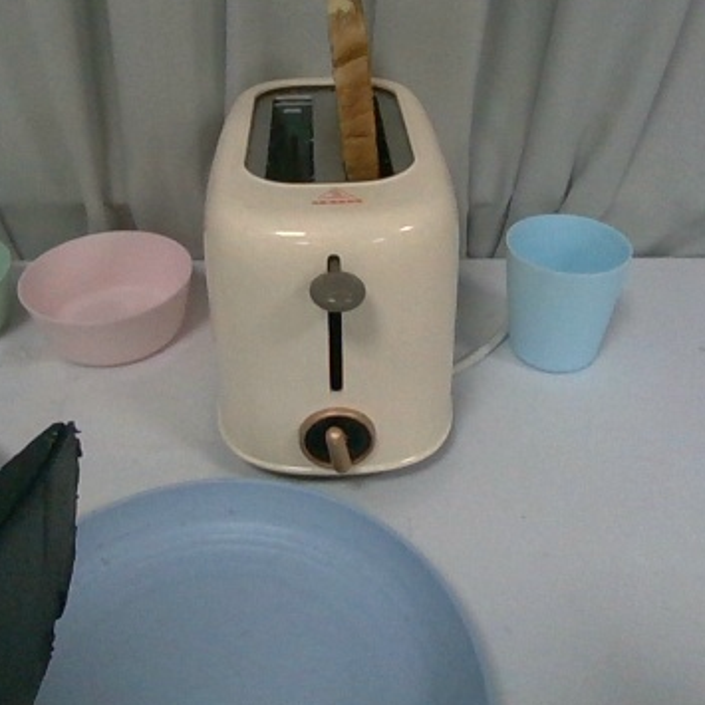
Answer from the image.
> Would the blue cup at <557, 281> make it through a 0.15 m-wide passage? (Y/N)
Y
> Estimate the actual length of the blue cup at <557, 281>. Answer in m. Roughly is fine.
Around 0.10 m, longest side.
> Which is closer to where the photo was taken from, the blue plate at <231, 596> or the blue cup at <557, 281>?
The blue plate is nearer the lens.
